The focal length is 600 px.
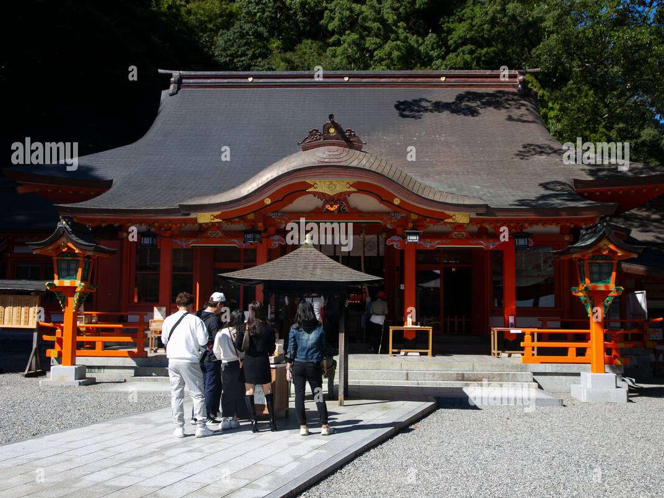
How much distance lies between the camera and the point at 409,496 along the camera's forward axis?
479 cm

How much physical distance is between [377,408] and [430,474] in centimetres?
318

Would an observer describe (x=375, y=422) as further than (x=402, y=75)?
No

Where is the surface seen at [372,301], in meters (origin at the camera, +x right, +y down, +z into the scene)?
(0.87, 1.13, 12.94)

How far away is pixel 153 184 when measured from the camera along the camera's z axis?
49.0ft

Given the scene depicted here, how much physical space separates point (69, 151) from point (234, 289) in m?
14.0

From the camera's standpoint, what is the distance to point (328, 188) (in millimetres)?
12308

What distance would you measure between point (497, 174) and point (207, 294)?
7884 mm

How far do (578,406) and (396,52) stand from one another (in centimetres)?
2072

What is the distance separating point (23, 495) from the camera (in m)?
4.23

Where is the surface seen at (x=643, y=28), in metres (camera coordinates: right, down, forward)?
(7.22, -5.11, 14.28)

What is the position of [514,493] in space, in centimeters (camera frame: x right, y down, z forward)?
(150, 201, 494)

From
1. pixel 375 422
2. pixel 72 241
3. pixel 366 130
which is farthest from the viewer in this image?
pixel 366 130

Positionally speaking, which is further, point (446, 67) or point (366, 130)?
point (446, 67)

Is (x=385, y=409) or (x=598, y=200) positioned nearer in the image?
(x=385, y=409)

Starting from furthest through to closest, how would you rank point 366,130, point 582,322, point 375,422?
point 366,130 > point 582,322 > point 375,422

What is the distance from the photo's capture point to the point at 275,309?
1016cm

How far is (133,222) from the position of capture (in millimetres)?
13357

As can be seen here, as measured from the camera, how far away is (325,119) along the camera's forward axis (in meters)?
18.7

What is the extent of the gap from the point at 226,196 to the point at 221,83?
29.0 feet

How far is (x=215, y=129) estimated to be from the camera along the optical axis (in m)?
18.1

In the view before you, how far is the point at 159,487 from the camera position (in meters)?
4.52

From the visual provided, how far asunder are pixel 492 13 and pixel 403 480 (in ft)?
90.5
